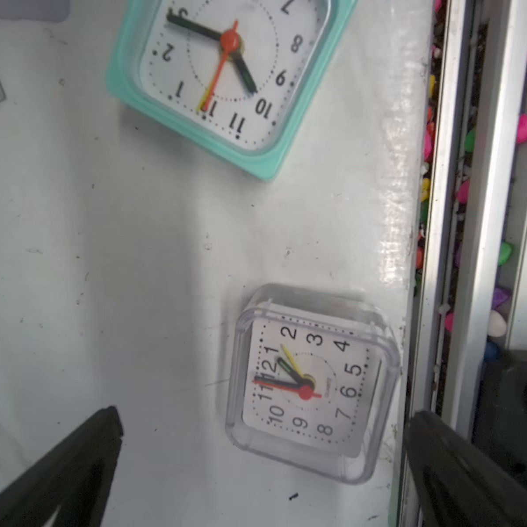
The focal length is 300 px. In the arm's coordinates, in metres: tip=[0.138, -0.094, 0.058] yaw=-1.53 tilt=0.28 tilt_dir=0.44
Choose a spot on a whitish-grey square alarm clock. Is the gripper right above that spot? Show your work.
Whitish-grey square alarm clock: at (311, 385)
Going straight down, the gripper lands at: (276, 371)
Error right in the picture ~ 0.015 m
Error up in the picture ~ -0.006 m
Picture right, in the arm's axes = (cos(yaw), sin(yaw)) = (cos(-1.53), sin(-1.53)) = (0.041, -0.999)
Picture up, in the arm's axes = (-sin(yaw), cos(yaw)) = (0.999, 0.041)
Move = error right * picture right + error up * picture up = 0.015 * (0.041, -0.999) + (-0.006) * (0.999, 0.041) = (-0.005, -0.015) m
Goal = tip + move = (0.138, -0.094) + (-0.005, -0.015) = (0.133, -0.109) m
Length of the move = sqrt((-0.005)**2 + (-0.015)**2) = 0.016 m
Lined up (within 0.02 m)? 0.016 < 0.02, so yes
